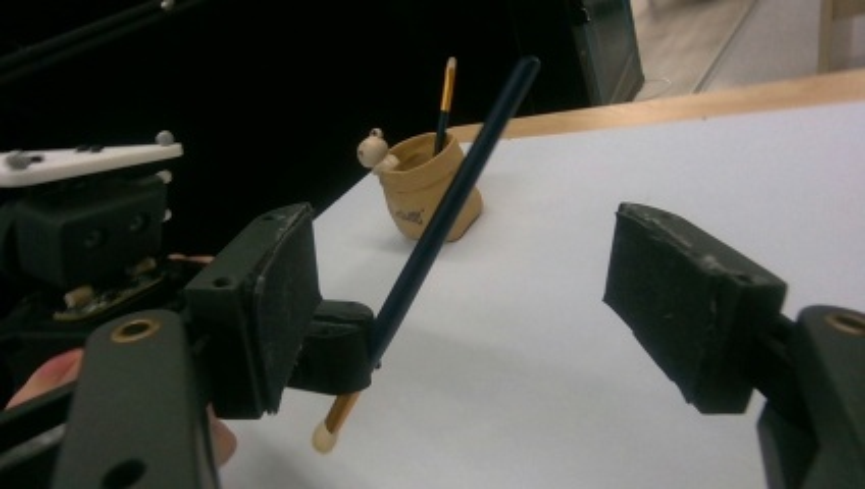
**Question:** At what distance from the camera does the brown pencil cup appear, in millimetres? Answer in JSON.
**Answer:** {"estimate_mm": 360}

